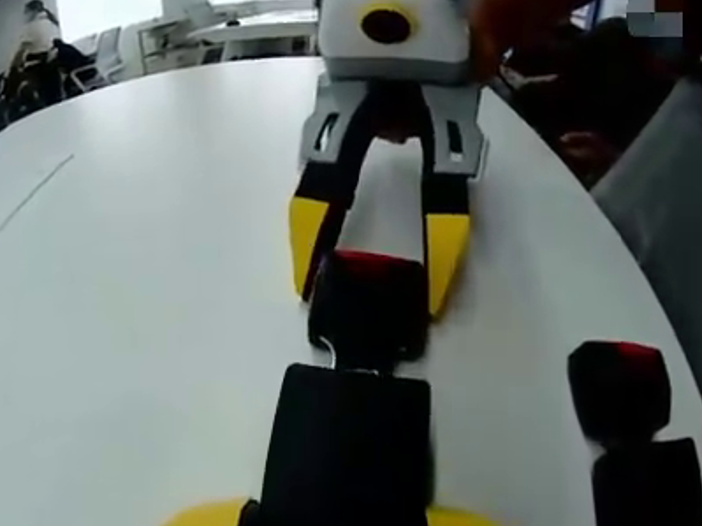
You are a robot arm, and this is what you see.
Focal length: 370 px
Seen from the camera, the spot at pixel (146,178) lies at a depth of 28.0 cm.
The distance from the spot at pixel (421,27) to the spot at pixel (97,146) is 38.7 cm.
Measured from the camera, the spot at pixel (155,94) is 51.9 cm away.
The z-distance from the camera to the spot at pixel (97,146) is 35.6 cm.
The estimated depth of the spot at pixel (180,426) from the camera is 13.0 cm.
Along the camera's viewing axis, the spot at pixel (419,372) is 15.8 cm out.
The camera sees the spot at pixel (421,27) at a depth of 15.4 cm.
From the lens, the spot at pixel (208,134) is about 34.9 cm away.
